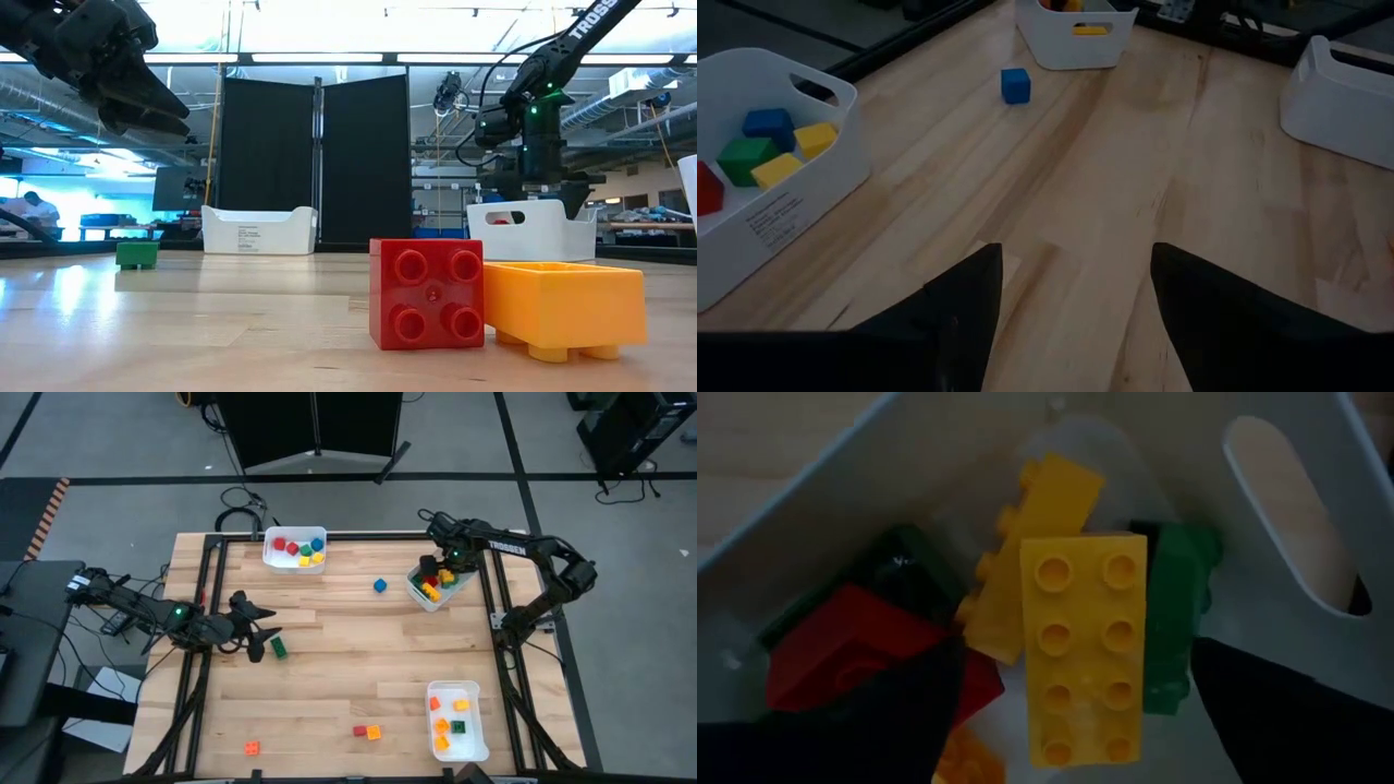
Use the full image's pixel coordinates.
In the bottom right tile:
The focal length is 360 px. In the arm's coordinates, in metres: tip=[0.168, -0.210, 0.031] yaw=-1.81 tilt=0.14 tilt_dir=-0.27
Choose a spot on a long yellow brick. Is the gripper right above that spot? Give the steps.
Long yellow brick: pixel (1084, 647)
Where the gripper would land: (1083, 650)
Error right in the picture ≈ -0.002 m
Error up in the picture ≈ 0.007 m
Picture right, in the arm's axes = (cos(yaw), sin(yaw)) = (cos(-1.81), sin(-1.81)) = (-0.237, -0.972)
Picture up, in the arm's axes = (-sin(yaw), cos(yaw)) = (0.972, -0.237)
Move = error right * picture right + error up * picture up = -0.002 * (-0.237, -0.972) + 0.007 * (0.972, -0.237) = (0.007, 0.000) m
Goal = tip + move = (0.168, -0.210) + (0.007, 0.000) = (0.175, -0.210) m
Distance to move = sqrt(0.007^2 + 0.000^2) = 0.007 m
Lined up (within 0.02 m)? 0.007 < 0.02, so yes
